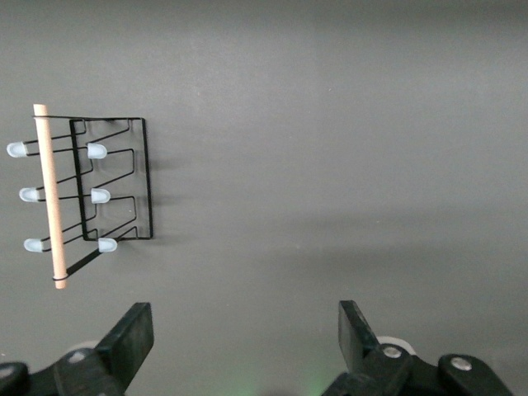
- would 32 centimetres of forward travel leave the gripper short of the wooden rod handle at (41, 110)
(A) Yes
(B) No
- B
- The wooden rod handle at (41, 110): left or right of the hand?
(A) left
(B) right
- A
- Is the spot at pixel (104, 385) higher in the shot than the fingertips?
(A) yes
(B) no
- B
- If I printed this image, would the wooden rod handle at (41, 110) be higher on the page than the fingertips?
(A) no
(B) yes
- B
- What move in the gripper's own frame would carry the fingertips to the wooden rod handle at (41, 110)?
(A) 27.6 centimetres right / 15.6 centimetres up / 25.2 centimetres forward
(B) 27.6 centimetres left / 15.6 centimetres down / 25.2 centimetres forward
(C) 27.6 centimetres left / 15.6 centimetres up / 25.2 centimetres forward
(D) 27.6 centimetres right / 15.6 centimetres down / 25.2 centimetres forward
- C
